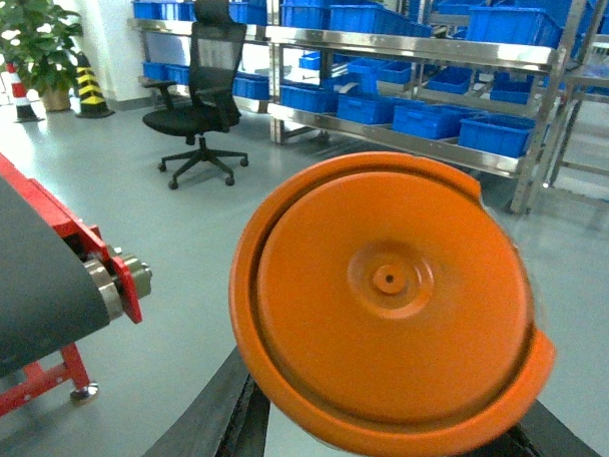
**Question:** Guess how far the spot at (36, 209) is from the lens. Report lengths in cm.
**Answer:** 64.4

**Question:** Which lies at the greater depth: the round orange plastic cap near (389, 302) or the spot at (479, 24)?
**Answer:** spot at (479, 24)

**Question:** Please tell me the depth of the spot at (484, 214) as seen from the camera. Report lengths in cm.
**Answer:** 6.7

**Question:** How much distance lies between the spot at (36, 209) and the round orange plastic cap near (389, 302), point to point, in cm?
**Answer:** 72.8

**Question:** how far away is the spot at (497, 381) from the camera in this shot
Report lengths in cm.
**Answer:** 6.3

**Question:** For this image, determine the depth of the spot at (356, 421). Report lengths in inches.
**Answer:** 2.5

